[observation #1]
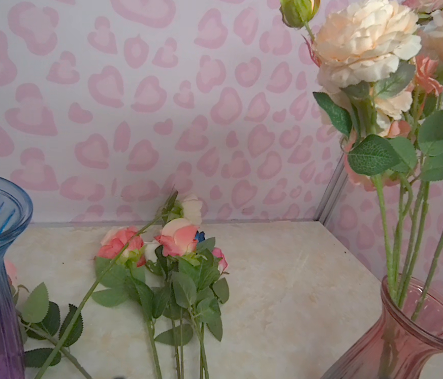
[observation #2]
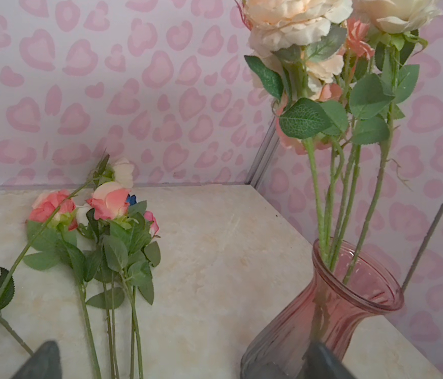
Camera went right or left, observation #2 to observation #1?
left

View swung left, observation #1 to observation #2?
no

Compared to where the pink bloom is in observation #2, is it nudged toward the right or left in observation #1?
right

